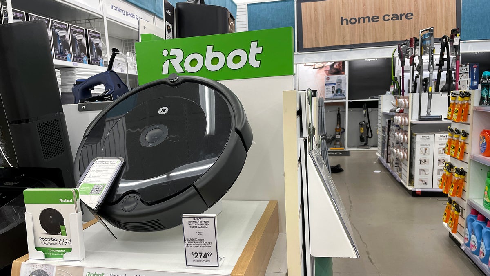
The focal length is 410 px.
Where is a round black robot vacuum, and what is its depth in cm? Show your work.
Pixel: (168, 151)
Opposite edges: (98, 211), (239, 100)
Size in pixels = √((239 − 98)² + (211 − 100)²) = 179 px
Actual size ≈ 36.8 cm
Distance from the camera = focal length × actual size / size in pixels = 410 × 36.8 / 179 = 84.3 cm
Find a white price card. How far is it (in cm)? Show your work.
Pixel: (200, 240)
Opposite edges: (197, 214), (203, 266)
Size in pixels = √((203 − 197)² + (266 − 214)²) = 52 px
Actual size ≈ 9.0 cm
Distance from the camera = focal length × actual size / size in pixels = 410 × 9.0 / 52 = 71.0 cm
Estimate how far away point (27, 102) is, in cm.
103.3
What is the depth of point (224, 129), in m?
0.844
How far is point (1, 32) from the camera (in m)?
0.992
